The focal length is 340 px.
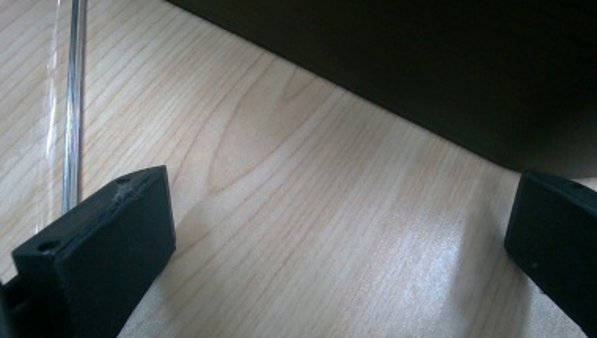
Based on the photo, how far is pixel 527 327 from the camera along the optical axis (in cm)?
8.5

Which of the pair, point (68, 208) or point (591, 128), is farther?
point (68, 208)

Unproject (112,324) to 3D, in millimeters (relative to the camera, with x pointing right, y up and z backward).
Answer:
(-34, -29, -63)

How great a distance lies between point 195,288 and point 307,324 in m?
0.031

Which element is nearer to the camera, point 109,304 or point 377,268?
point 109,304

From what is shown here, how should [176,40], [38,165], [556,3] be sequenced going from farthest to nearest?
[176,40]
[38,165]
[556,3]

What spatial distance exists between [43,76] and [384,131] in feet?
0.392

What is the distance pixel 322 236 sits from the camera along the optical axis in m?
0.096

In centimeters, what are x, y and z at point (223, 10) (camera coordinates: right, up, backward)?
(-2.6, 5.5, -11.9)

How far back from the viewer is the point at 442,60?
0.083 m

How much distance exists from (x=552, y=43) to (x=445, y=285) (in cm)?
6.2

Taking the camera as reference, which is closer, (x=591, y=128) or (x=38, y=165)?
(x=591, y=128)

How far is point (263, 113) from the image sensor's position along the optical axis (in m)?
0.113

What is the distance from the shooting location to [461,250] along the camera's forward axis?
0.306 feet

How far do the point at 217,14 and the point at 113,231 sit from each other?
0.091 metres

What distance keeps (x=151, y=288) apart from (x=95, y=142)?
0.169 ft

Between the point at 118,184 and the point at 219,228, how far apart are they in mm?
32

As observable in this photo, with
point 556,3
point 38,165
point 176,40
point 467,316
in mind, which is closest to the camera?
point 556,3

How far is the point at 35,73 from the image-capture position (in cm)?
12.2

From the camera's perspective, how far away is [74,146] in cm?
10.9

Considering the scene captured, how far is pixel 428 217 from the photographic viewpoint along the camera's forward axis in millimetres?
97

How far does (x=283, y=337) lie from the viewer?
0.279 ft

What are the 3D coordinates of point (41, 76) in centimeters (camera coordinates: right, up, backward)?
(-9.0, 3.3, -12.1)
